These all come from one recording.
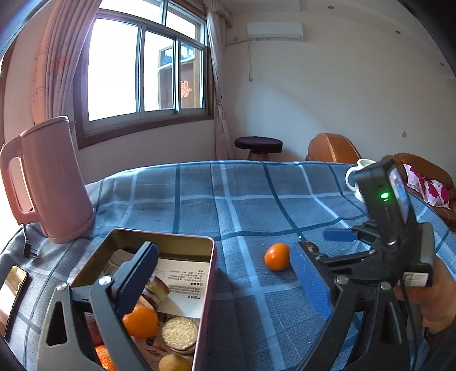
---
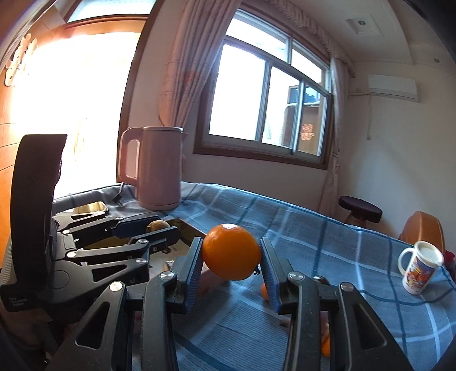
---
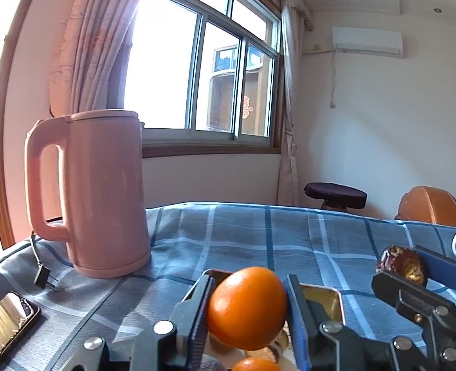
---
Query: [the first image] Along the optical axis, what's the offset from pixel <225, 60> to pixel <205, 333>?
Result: -1.91 m.
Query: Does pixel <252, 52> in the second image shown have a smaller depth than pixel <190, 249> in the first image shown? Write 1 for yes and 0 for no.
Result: 0
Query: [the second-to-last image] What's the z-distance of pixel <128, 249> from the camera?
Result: 0.11 m.
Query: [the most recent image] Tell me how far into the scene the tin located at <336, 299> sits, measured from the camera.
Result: 0.21 m.
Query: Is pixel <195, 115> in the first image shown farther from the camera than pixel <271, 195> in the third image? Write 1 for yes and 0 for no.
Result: 0
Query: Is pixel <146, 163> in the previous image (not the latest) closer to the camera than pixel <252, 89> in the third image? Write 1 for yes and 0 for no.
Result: 1
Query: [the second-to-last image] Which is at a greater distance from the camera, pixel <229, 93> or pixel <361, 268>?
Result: Pixel <229, 93>.
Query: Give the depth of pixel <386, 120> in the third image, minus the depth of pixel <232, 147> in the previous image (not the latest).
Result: 0.62 m.
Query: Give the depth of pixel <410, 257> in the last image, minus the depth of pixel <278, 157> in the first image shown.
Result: -2.30 m.
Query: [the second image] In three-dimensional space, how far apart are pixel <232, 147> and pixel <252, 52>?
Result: 0.95 m.
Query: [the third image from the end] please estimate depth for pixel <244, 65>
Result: 1.97 m.
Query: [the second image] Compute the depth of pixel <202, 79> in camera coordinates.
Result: 0.94 m.
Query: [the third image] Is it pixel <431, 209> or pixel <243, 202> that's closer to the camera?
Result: Pixel <431, 209>.
